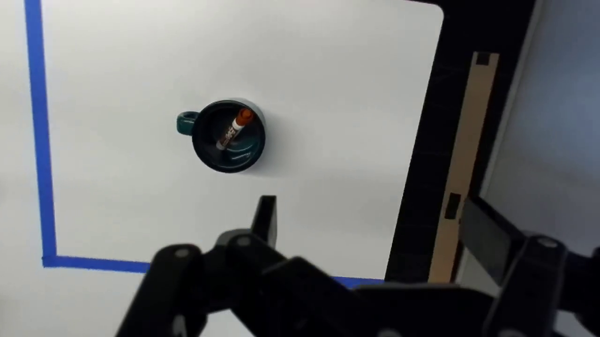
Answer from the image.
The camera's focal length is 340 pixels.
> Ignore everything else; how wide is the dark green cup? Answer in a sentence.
That'd be about 109 millimetres.
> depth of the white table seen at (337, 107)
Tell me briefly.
Maybe 576 millimetres.
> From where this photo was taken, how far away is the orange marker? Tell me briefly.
Around 502 millimetres.
